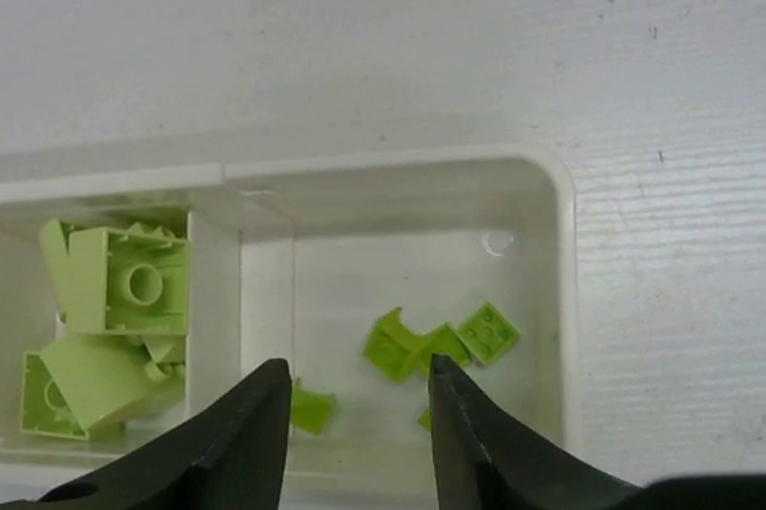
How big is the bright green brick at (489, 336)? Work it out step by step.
Actual size ≈ 1.7 cm
Edges: (470, 316), (503, 352)
Apparent size = √((503 − 470)² + (352 − 316)²) = 49 px
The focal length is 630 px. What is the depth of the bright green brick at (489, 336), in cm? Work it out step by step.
Distance from the camera = focal length × actual size / apparent size = 630 × 1.7 / 49 = 21.9 cm
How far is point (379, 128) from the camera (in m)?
0.237
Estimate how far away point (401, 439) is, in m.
0.226
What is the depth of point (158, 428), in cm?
24.3
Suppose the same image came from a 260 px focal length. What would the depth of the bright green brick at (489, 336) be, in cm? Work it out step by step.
Distance from the camera = focal length × actual size / apparent size = 260 × 1.7 / 49 = 9.0 cm
